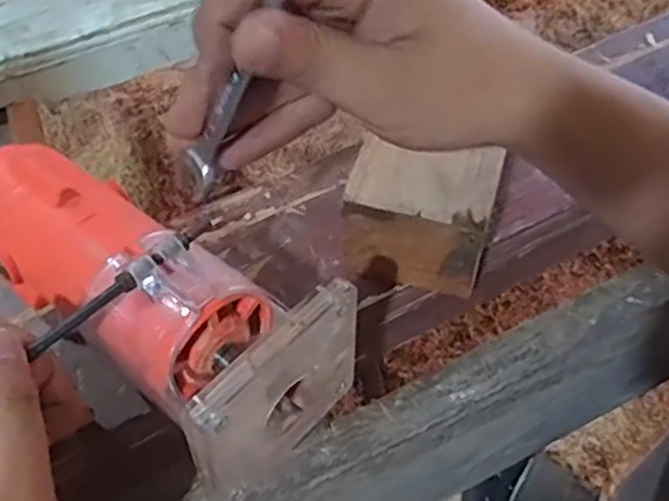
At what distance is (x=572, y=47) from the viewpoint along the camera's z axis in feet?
3.75

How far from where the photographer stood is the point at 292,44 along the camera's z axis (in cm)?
23.0

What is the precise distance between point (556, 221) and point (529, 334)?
6.9cm

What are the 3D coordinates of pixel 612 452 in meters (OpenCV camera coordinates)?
(0.356, 0.258, 0.878)

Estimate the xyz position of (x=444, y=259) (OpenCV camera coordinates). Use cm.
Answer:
(5.6, 0.4, 35.1)

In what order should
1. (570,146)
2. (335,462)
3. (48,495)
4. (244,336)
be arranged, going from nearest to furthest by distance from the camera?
(48,495) < (570,146) < (244,336) < (335,462)

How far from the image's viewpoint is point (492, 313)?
938 mm

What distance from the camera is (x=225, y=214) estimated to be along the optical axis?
0.42m

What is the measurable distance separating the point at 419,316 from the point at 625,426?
61.8cm

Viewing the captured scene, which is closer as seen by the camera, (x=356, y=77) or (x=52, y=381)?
(x=356, y=77)

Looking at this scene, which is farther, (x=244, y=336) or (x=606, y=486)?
(x=606, y=486)

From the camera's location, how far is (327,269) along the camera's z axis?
1.270 ft

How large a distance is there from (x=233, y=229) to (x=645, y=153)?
23.1cm

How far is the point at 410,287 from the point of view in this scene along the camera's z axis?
37.6 centimetres

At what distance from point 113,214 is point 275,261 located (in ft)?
0.31

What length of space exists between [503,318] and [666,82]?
527mm

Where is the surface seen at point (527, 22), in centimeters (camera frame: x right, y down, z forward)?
(32.7, -38.5, 114.1)

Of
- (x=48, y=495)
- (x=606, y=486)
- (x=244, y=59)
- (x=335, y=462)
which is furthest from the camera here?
(x=606, y=486)

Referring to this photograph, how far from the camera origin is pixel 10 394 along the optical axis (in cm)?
25.1

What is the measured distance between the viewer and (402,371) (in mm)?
884

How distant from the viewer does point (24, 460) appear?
0.816 ft

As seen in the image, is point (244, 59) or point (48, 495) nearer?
point (244, 59)

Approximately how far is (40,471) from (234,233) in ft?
0.60
